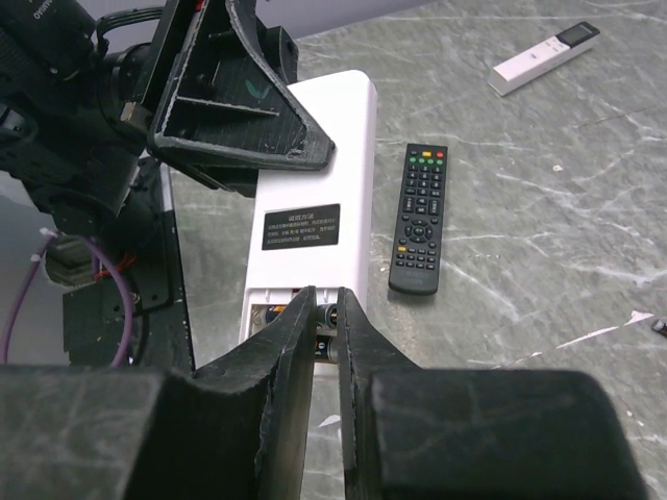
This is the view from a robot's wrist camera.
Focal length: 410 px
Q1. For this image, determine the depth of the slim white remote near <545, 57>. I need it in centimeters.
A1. Roughly 50.5 centimeters from the viewpoint.

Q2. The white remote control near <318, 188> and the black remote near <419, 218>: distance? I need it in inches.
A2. It comes to 10.5 inches.

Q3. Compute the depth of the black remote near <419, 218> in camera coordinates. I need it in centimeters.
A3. Depth: 42.3 centimeters.

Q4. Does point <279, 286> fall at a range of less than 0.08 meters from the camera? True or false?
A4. false

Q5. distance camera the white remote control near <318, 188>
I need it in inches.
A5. 6.8 inches.

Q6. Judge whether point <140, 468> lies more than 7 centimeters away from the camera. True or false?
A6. false

